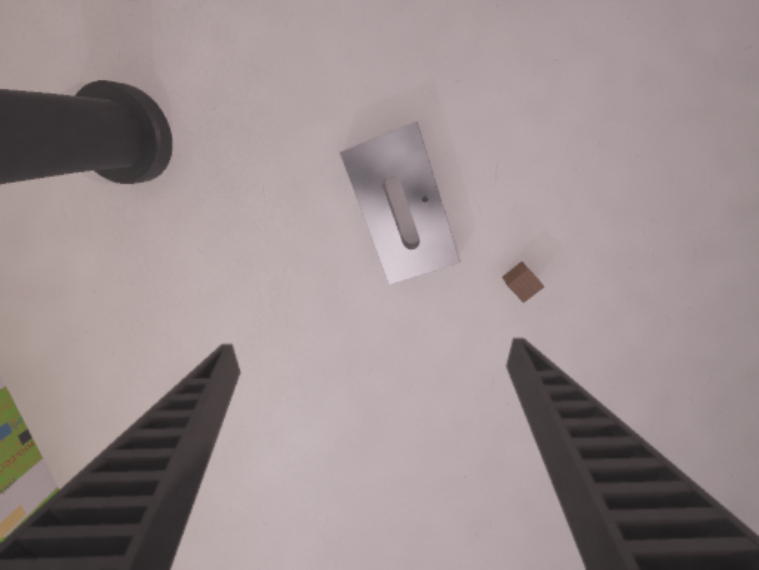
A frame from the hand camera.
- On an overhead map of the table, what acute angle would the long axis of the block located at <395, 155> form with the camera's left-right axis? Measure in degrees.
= 70
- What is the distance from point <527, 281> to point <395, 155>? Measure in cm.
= 16.8
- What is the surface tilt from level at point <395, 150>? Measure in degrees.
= 0
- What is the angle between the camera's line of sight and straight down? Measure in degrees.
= 22
